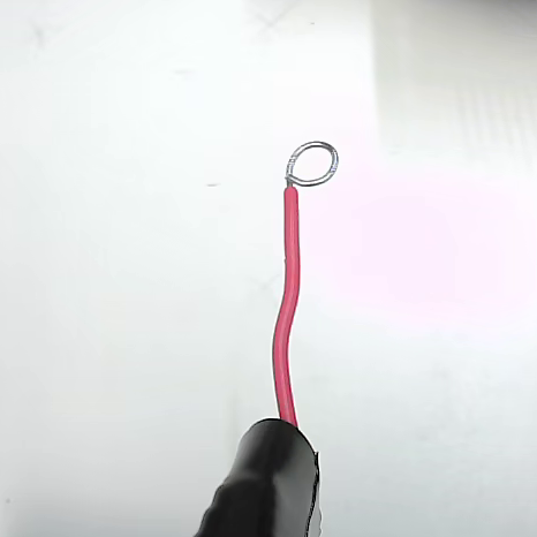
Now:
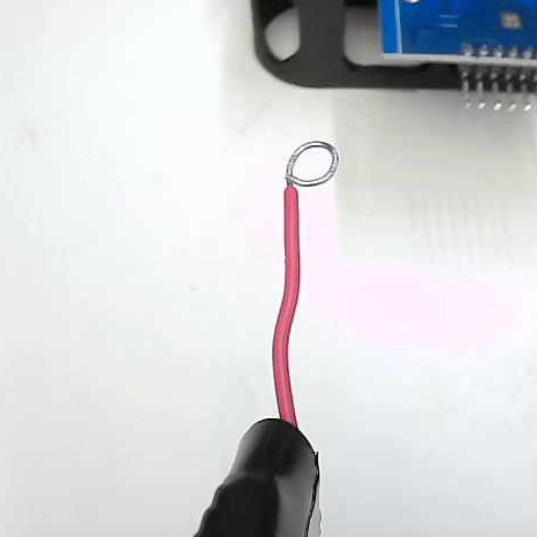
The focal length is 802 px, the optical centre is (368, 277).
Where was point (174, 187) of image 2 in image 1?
[193, 83]
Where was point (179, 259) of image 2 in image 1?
[198, 159]
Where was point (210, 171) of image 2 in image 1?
[234, 66]
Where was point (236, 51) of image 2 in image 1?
out of view
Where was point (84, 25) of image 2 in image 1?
out of view
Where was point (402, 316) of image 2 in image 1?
[453, 220]
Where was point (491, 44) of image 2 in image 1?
out of view
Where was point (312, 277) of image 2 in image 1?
[351, 176]
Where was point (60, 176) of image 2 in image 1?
[66, 77]
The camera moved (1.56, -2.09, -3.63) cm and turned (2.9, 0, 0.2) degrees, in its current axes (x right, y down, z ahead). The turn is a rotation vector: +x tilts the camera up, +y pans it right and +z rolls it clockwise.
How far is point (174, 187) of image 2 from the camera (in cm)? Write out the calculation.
Same point in image 1: (193, 83)
Lens distortion: too large to triangulate
Depth ≈ 33.5 cm
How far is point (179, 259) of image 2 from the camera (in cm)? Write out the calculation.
Same point in image 1: (198, 159)
Lens distortion: too large to triangulate
Depth ≈ 31.8 cm
